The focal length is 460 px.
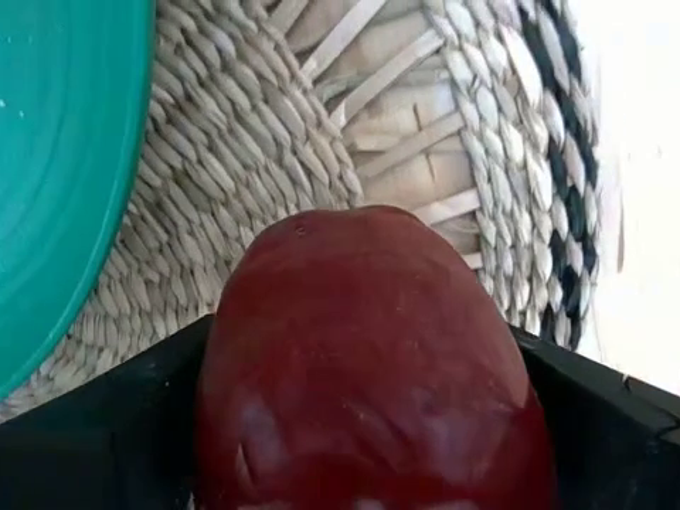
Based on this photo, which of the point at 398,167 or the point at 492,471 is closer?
the point at 492,471

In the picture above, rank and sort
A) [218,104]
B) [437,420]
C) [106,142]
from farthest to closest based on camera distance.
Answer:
1. [218,104]
2. [106,142]
3. [437,420]

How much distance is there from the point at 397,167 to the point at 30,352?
100mm

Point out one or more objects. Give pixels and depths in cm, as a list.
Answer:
- red apple (370,370): 6.3 cm

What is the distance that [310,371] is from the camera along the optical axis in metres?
0.06

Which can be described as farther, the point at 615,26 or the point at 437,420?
the point at 615,26

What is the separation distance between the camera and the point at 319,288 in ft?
0.23

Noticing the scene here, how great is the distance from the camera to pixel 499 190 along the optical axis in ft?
0.40

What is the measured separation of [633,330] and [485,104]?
8.2 centimetres

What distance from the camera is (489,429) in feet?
0.21

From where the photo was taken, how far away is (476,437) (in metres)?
0.06

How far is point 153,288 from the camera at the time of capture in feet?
0.45

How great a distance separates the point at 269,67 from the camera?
115 mm

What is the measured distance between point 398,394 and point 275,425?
0.02 metres

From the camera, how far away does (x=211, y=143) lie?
123 mm

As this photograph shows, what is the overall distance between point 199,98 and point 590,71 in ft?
0.32

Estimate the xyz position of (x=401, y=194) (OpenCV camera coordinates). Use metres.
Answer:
(0.016, -0.016, 0.125)

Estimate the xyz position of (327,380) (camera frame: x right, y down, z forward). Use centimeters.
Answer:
(-0.2, 1.7, 6.2)
